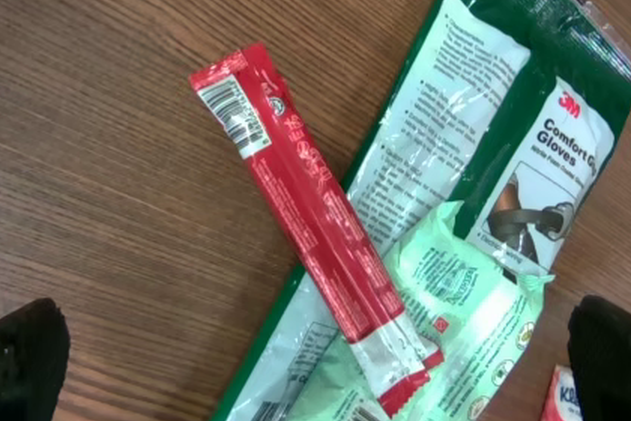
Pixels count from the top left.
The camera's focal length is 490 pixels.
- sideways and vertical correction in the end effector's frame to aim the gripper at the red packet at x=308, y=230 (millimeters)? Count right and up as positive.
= -4, -38
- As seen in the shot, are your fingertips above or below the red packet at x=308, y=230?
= below
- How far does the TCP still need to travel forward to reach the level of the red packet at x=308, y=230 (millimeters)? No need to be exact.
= 86
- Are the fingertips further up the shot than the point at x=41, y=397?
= yes
